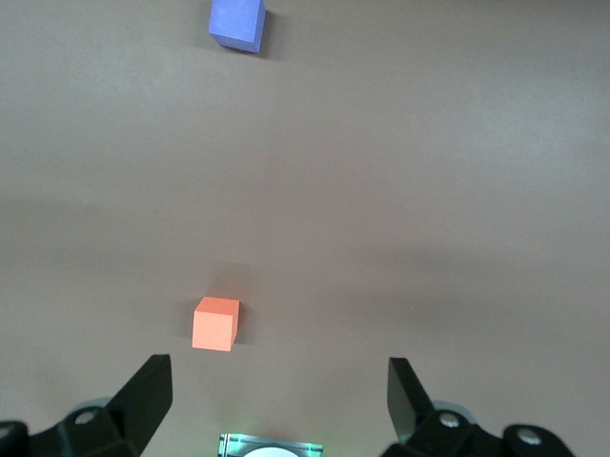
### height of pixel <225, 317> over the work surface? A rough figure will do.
0.06 m.

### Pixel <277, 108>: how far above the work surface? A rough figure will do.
0.00 m.

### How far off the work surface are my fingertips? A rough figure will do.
0.43 m.

